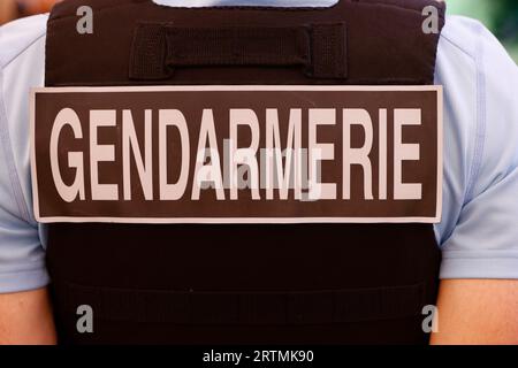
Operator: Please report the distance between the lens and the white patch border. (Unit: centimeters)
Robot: about 85.9 centimeters
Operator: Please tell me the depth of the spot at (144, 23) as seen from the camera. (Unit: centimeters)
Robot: about 87.1 centimeters
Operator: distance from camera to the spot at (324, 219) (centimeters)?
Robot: about 86.9 centimeters
